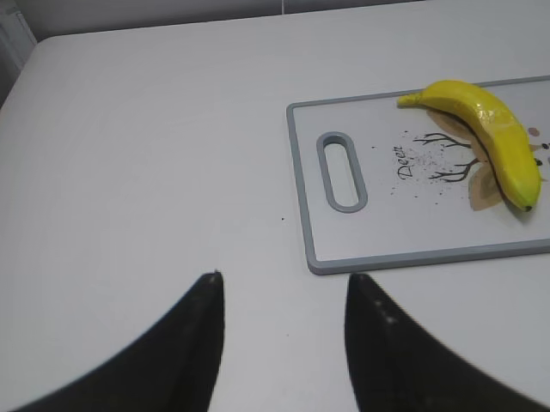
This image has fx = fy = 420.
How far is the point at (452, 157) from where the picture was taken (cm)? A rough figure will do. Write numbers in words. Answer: forty-four centimetres
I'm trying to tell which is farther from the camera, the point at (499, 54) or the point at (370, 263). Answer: the point at (499, 54)
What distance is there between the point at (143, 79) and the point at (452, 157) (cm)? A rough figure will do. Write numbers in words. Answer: forty centimetres
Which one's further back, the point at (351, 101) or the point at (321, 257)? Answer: the point at (351, 101)
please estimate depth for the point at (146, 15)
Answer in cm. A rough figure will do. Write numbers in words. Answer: sixty-six centimetres
